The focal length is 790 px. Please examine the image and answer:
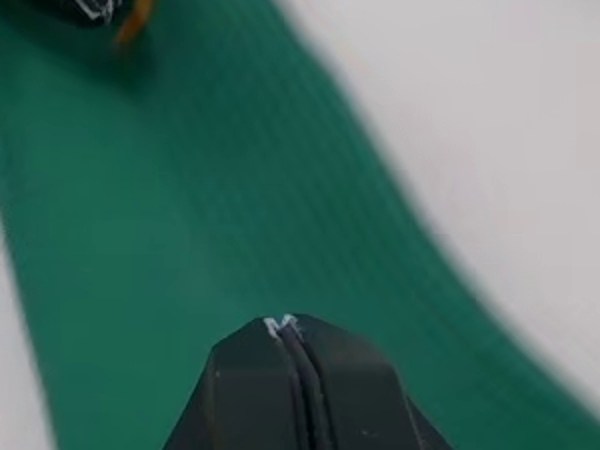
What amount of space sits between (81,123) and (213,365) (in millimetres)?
103

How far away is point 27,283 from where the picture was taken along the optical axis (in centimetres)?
14.5

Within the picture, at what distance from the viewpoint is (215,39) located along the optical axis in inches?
6.91

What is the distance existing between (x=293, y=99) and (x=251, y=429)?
0.109m

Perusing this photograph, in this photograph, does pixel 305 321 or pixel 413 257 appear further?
pixel 413 257

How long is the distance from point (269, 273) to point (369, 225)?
0.022 metres

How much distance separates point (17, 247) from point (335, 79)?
0.252ft

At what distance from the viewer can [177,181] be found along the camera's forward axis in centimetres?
16.1

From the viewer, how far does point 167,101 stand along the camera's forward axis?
0.170 metres

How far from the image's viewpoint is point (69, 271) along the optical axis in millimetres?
148

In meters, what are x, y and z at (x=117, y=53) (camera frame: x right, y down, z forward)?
(-0.042, -0.039, 0.177)

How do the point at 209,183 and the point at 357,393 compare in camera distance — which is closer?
the point at 357,393

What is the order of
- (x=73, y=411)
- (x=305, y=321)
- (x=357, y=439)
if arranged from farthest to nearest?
(x=73, y=411) > (x=305, y=321) > (x=357, y=439)

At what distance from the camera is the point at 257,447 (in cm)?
6.6

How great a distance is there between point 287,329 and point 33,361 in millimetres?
70

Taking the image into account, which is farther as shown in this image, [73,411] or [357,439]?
[73,411]

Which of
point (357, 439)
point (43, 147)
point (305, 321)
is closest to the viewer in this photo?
point (357, 439)

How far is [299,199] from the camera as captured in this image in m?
0.158

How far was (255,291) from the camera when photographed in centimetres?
14.5

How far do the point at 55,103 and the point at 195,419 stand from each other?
4.46 inches

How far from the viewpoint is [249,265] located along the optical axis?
150 millimetres

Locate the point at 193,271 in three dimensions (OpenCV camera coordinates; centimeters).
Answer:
(-2.1, 0.9, 14.9)

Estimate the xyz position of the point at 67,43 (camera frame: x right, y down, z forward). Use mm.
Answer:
(-54, -42, 178)
